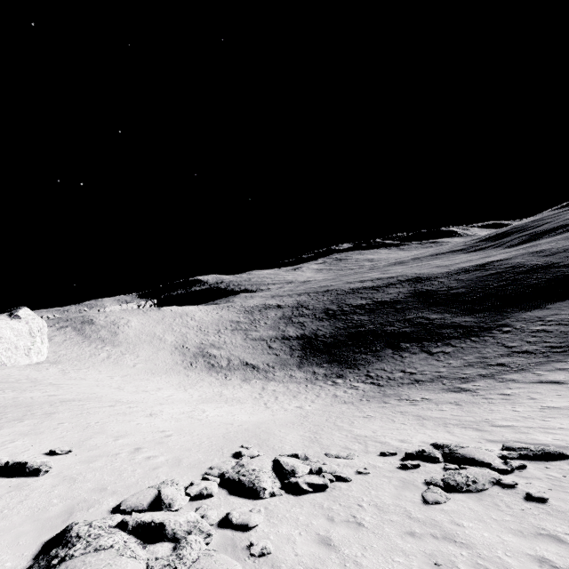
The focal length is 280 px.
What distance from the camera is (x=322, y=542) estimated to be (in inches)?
243

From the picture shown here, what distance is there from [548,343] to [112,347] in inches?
2445

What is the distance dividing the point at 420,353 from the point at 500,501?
112ft

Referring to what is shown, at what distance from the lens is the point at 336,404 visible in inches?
1113

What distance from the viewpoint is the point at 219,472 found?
978cm

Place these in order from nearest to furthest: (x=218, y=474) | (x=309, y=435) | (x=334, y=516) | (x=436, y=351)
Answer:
1. (x=334, y=516)
2. (x=218, y=474)
3. (x=309, y=435)
4. (x=436, y=351)

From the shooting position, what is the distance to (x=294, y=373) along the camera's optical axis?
45.5 m

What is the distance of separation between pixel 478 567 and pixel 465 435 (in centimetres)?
1099

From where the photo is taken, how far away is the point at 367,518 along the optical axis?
23.6 ft

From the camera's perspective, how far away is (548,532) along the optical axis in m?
6.27

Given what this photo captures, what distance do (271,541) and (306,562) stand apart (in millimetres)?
957

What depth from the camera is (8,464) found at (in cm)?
859

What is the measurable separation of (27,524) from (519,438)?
58.3 ft

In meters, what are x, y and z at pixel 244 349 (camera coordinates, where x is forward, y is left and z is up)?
(56.50, 8.03, -12.98)

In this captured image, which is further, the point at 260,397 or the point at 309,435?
the point at 260,397

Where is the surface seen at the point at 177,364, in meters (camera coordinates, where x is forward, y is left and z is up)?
(48.59, 18.30, -13.74)

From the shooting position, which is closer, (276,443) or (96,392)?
(276,443)

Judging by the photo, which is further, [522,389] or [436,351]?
[436,351]

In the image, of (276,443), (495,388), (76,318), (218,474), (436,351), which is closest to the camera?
(218,474)

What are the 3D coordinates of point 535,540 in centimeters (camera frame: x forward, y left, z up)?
(600, -529, -541)

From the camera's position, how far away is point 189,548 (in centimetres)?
546

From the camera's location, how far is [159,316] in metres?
73.9

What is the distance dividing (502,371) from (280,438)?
905 inches
